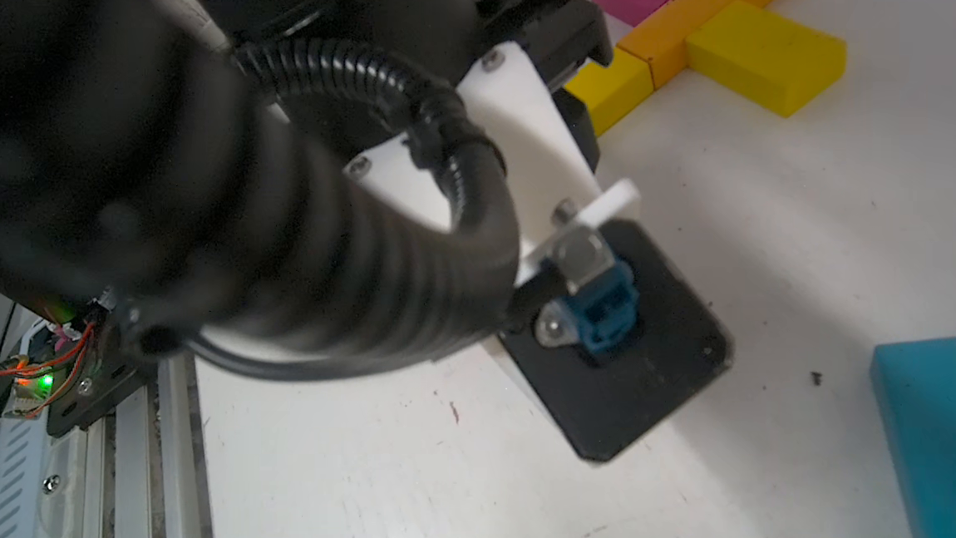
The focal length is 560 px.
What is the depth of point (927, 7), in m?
0.23
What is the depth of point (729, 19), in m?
0.25
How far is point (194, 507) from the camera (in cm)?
25.5
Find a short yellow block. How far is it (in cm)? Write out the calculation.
Location: (770, 58)
Edge pixels: (706, 24), (828, 86)
Size in the image = sqrt((828 - 706)^2 + (86 - 24)^2) = 137 px
Physical size ≈ 6.1 cm
Depth = focal length * physical size / size in the image = 560 * 6.1 / 137 = 24.9 cm
